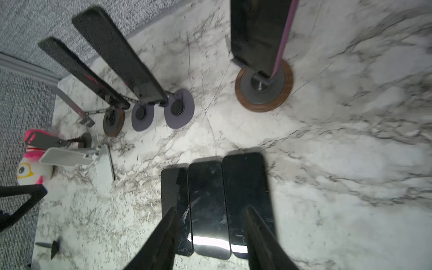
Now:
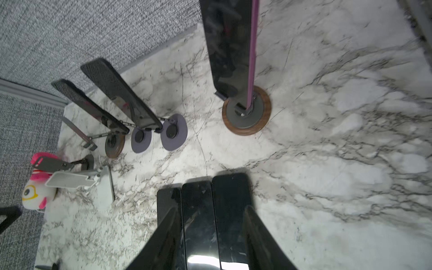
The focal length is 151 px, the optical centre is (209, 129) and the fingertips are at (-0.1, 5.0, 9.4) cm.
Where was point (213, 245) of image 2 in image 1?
[222, 227]
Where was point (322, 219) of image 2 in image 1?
[347, 203]
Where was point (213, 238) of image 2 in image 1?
[223, 220]
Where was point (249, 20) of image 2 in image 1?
out of view
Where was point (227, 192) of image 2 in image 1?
[239, 173]
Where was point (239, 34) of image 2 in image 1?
out of view
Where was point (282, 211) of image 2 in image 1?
[301, 193]
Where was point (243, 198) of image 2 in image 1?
[257, 180]
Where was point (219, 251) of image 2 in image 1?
[229, 234]
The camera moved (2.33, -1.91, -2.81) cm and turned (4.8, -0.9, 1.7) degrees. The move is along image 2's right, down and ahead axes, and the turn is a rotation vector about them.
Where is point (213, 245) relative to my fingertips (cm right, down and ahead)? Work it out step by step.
Same point in image 1: (222, 227)
Lens distortion: small
With the camera's turn undone = (222, 227) rotated by (-4.8, 0.9, -1.7) degrees = (229, 246)
Shift in x = 229 - 213 = 16 px
Pixels from centre = 229 - 209 = 20 px
Depth = (focal length * move right - pixels from centre * move ahead) / shift = (151 * 2.33 - 20 * (-2.81)) / 16 = (351.83 - (-56.2)) / 16 = 408.03 / 16 = 25.5 cm
Right of the camera: about 0.6 cm
Down from the camera: about 18.4 cm
From the fingertips = (right, down, depth) - fingertips = (0.6, 18.4, 25.5) - (-0.1, 5.0, 9.4) = (0.7, 13.4, 16.1) cm
Between the fingers? no
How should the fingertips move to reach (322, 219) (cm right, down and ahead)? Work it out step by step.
Same point in image 1: (347, 203)
Lens distortion: small
With the camera's turn undone = (347, 203) rotated by (-4.8, 0.9, -1.7) degrees = (360, 216)
Shift in x = 360 - 322 = 38 px
Pixels from centre = 360 - 209 = 151 px
Depth = (focal length * move right - pixels from centre * move ahead) / shift = (151 * 2.33 - 151 * (-2.81)) / 38 = (351.83 - (-424.31)) / 38 = 776.14 / 38 = 20.4 cm
Right of the camera: about 15.3 cm
Down from the camera: about 11.5 cm
From the fingertips = (right, down, depth) - fingertips = (15.3, 11.5, 20.4) - (-0.1, 5.0, 9.4) = (15.4, 6.5, 11.0) cm
Between the fingers? no
